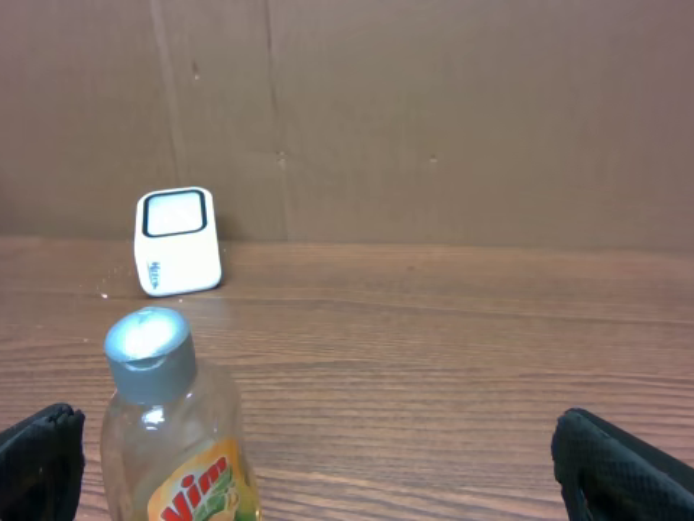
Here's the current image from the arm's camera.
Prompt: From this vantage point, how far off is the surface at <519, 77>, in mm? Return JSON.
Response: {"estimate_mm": 528}

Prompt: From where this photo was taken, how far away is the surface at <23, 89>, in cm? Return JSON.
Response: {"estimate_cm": 61.4}

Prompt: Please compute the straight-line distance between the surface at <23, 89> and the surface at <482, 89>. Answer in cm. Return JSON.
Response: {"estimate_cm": 59.9}

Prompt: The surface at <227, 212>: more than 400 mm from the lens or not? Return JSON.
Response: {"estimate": true}

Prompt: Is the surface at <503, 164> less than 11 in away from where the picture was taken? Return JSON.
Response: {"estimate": false}

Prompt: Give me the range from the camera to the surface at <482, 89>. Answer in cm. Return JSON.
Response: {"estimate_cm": 53.8}

